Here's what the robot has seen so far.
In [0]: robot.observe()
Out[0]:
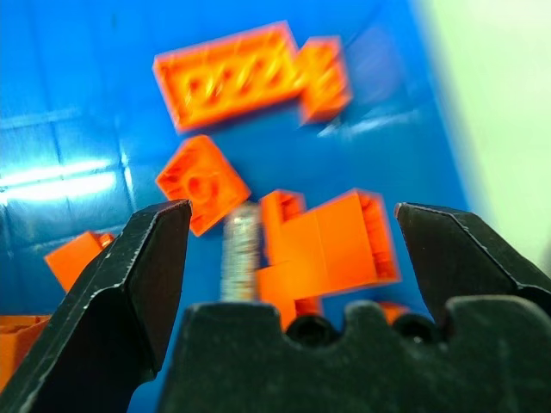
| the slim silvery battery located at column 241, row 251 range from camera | 146 millimeters |
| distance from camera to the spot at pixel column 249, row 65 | 157 millimeters |
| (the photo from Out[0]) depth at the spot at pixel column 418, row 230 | 91 millimeters |
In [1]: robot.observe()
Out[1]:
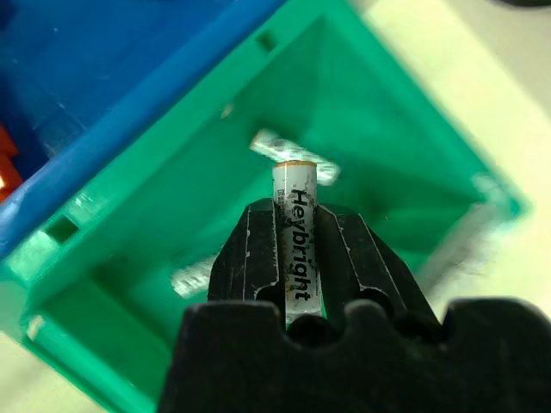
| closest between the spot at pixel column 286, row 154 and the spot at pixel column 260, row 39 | The spot at pixel column 260, row 39 |
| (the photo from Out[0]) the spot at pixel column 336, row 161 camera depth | 166 millimeters |
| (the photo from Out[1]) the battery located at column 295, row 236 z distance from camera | 99 millimeters |
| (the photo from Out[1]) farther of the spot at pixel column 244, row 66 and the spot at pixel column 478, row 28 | The spot at pixel column 478, row 28 |
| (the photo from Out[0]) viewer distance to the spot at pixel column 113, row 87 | 156 millimeters |
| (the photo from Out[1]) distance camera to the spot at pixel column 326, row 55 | 121 millimeters |
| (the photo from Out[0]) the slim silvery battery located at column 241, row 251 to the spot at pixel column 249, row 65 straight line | 86 millimeters |
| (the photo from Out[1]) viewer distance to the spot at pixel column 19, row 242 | 97 millimeters |
